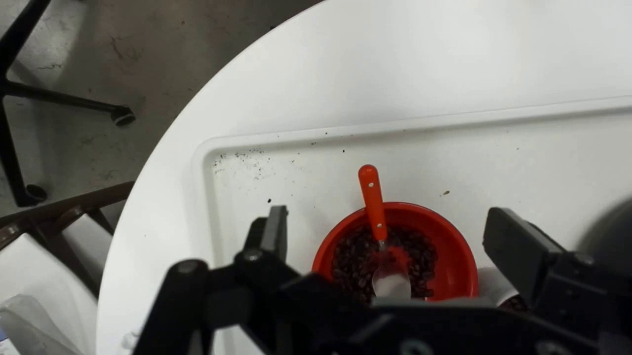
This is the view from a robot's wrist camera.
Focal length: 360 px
Find the depth of the spoon located at x=374, y=202. Roughly is fine.
13 in
checking depth order, the point at x=97, y=144 or the point at x=191, y=325 nearer the camera?
the point at x=191, y=325
So how far away from us is the red bowl located at x=456, y=259 in this picture? Roughly is fine.
14 in
Which sits closer to the camera, the point at x=55, y=28 or the point at x=245, y=202, in this frame?
the point at x=245, y=202
Which one is closer up, the point at x=37, y=223 or the point at x=394, y=266?
the point at x=394, y=266
Estimate the camera's range to the point at x=69, y=97. Roughly is fine.
42 in
